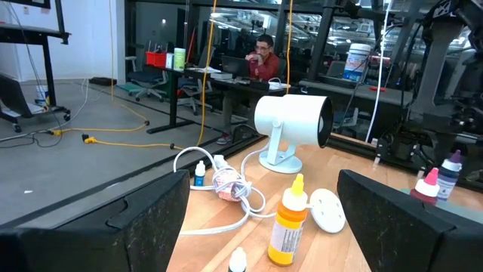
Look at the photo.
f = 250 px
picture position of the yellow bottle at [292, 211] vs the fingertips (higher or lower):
lower
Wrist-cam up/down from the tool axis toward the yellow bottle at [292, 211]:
down
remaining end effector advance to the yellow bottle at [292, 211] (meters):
0.140
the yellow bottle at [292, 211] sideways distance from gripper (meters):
right by 0.045
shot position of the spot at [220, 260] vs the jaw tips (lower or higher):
lower
